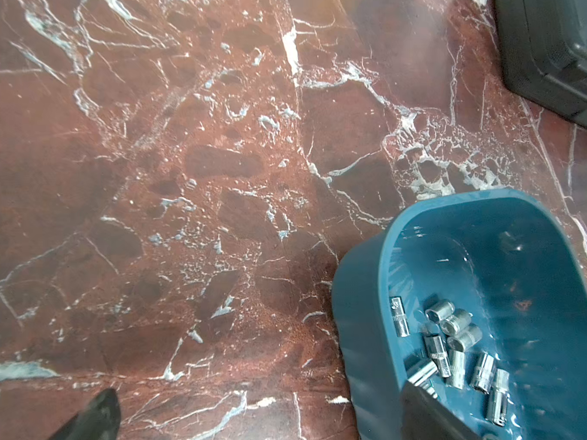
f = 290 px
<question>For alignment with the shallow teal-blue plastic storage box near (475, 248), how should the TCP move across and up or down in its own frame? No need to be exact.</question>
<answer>Right 18 centimetres, then down 3 centimetres</answer>
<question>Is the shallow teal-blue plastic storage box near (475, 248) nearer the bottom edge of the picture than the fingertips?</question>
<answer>No</answer>
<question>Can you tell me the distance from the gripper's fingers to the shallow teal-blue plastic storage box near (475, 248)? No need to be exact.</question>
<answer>About 23 centimetres</answer>
